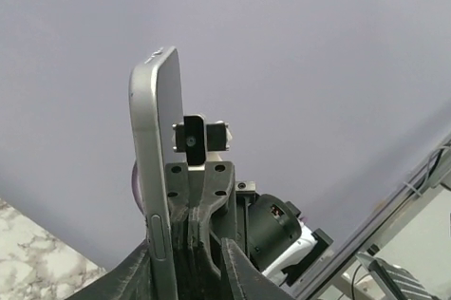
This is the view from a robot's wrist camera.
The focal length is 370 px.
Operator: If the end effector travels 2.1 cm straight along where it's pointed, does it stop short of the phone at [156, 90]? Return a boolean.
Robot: false
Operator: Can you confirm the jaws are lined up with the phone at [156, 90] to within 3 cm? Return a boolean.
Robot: false
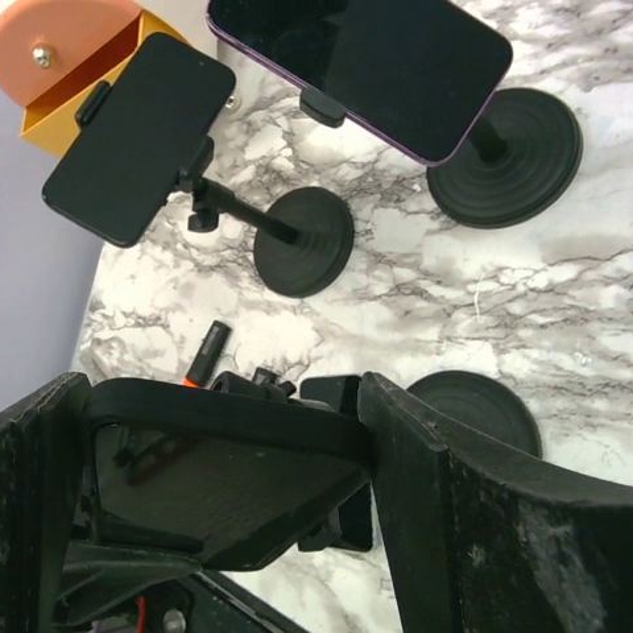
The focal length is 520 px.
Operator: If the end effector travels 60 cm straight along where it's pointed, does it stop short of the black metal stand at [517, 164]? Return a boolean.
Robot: false
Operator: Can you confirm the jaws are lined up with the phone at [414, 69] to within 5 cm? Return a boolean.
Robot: false
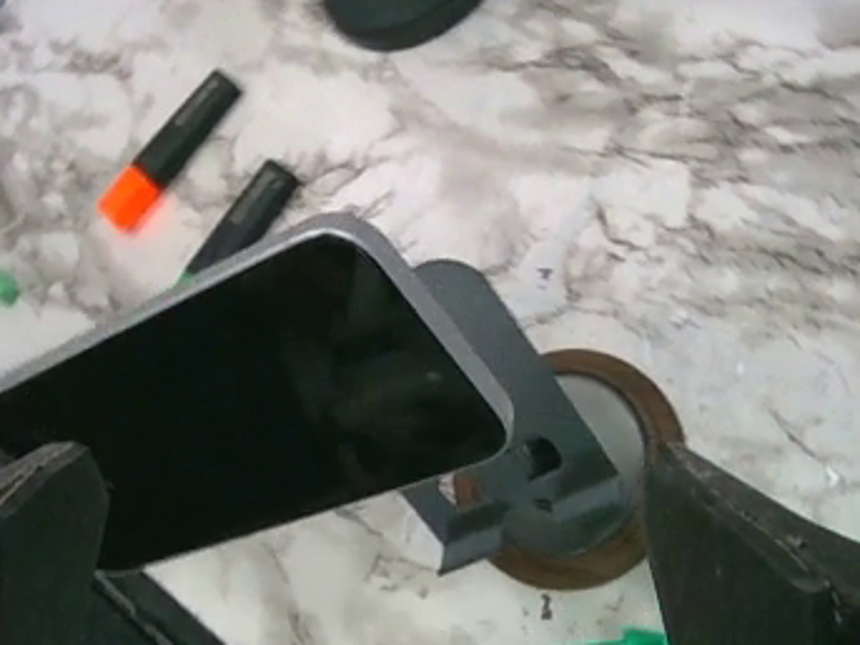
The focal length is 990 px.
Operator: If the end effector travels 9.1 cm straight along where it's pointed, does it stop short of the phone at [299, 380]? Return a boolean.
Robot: false
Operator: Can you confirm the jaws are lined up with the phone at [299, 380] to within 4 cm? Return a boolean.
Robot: false
